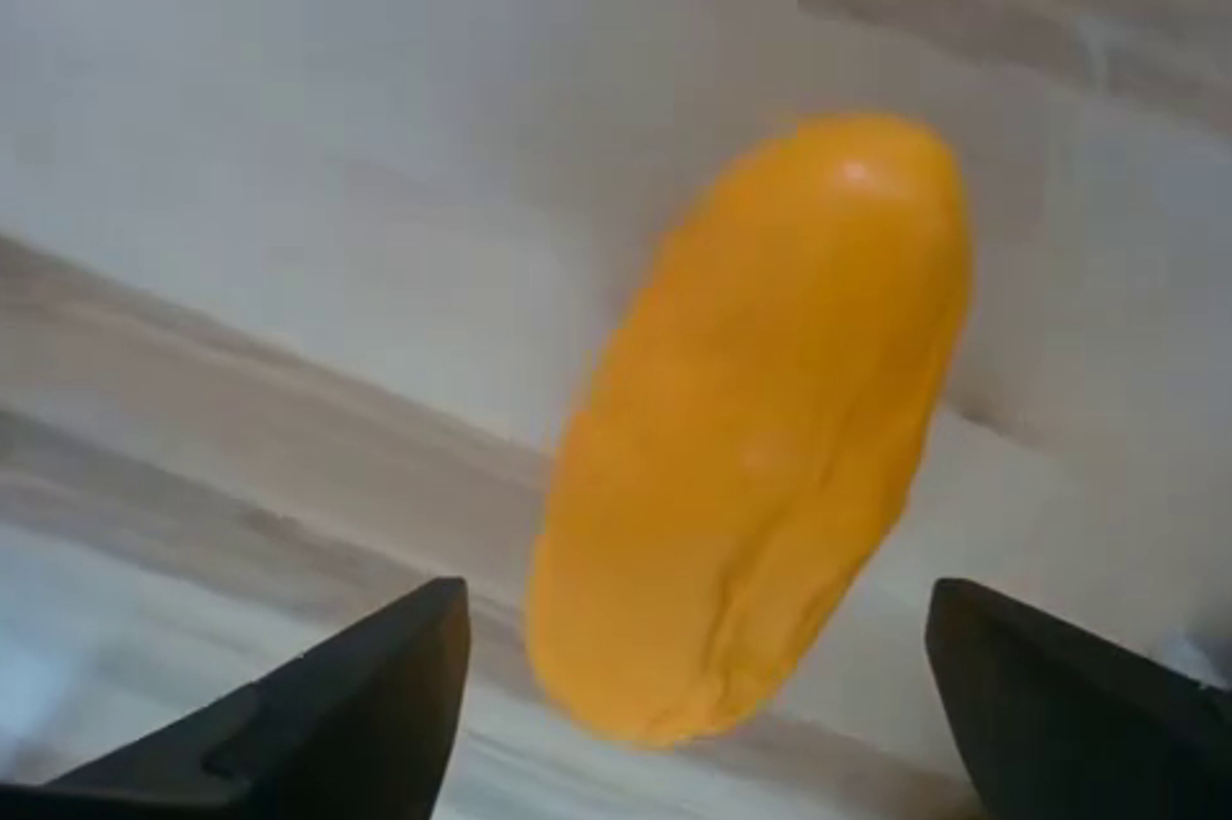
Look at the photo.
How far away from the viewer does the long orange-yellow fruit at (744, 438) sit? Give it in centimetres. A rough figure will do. 11 cm
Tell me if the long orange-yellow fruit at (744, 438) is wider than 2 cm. Yes
